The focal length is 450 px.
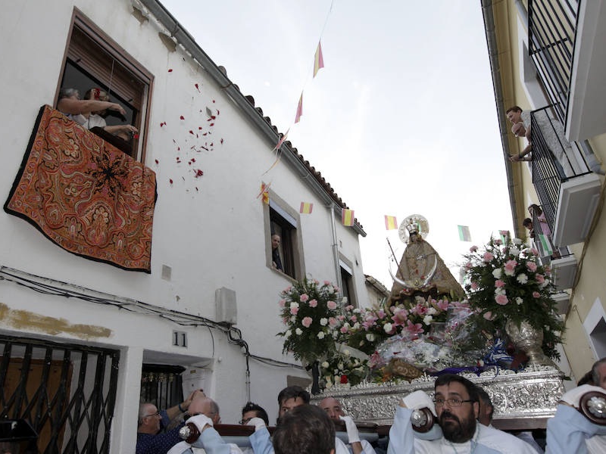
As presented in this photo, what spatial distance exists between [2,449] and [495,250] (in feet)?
11.4

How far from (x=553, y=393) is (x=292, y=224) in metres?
5.38

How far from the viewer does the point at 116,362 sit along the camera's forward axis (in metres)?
3.68

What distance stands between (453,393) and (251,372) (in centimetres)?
322

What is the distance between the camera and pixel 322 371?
4211mm

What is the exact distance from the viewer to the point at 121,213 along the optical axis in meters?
3.97

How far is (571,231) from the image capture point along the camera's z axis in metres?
4.60

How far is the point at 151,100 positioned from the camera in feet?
16.3

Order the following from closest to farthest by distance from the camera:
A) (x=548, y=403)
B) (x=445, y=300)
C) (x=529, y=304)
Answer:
(x=548, y=403) < (x=529, y=304) < (x=445, y=300)

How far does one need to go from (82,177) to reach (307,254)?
4.80m

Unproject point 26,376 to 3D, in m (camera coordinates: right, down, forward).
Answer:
(-1.91, 1.03, 3.02)

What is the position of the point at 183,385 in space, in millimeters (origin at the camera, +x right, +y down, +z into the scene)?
(-1242, 1649, 4600)

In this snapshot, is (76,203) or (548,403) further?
(76,203)

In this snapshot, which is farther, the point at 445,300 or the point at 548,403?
the point at 445,300

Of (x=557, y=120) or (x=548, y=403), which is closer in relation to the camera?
(x=548, y=403)

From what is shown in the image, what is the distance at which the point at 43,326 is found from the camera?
3.09 meters

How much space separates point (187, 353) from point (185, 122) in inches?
110

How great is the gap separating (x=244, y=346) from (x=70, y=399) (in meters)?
1.92

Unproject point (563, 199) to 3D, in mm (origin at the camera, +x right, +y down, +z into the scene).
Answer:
(2304, -245, 4017)

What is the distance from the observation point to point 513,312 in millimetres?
3375

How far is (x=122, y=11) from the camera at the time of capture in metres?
4.96

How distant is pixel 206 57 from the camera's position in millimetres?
6102

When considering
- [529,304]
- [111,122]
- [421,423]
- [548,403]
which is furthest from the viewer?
[111,122]
